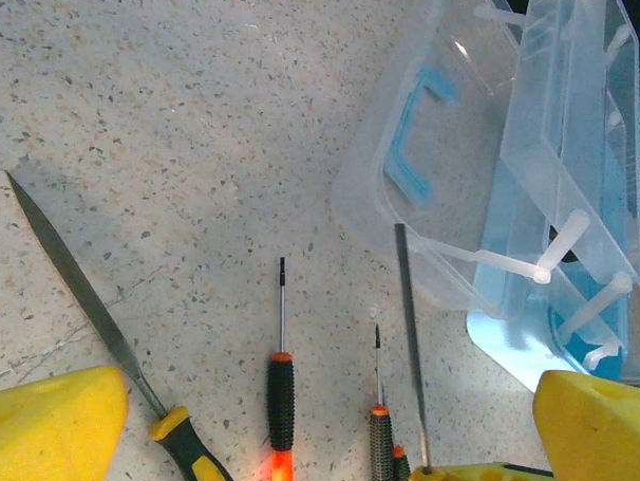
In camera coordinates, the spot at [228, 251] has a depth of 21.1 cm.
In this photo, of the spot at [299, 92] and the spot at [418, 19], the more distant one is the spot at [418, 19].
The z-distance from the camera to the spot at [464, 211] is 36.1 cm.
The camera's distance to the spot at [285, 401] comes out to 20.7 cm.
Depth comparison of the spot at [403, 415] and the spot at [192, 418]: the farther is the spot at [403, 415].
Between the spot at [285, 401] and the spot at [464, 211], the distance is 23.7 cm.
